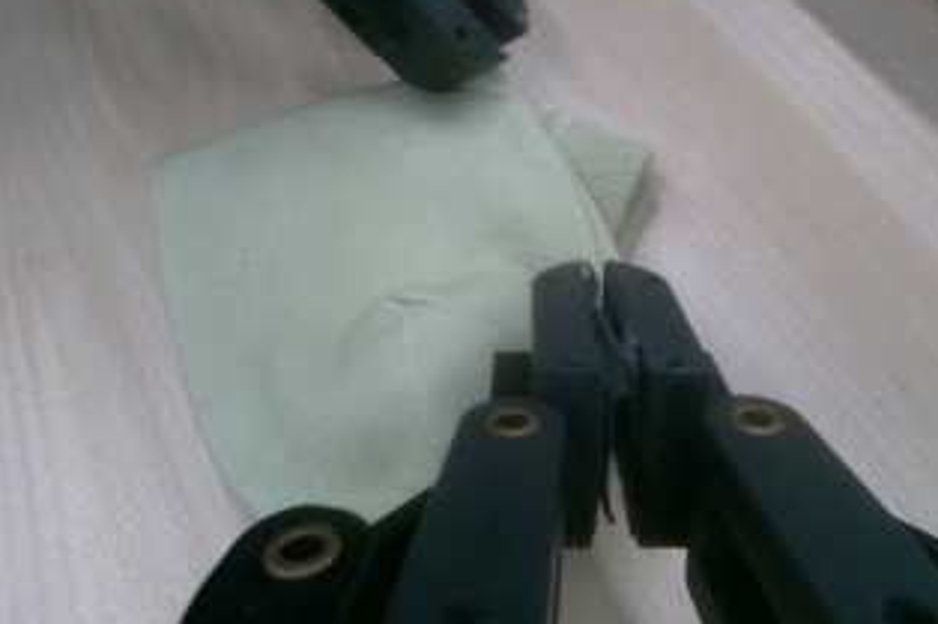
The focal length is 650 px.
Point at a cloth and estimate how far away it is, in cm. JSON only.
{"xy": [365, 219], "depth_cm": 12.9}
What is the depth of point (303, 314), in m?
0.12
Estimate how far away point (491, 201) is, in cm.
12.6
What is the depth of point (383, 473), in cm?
10.0
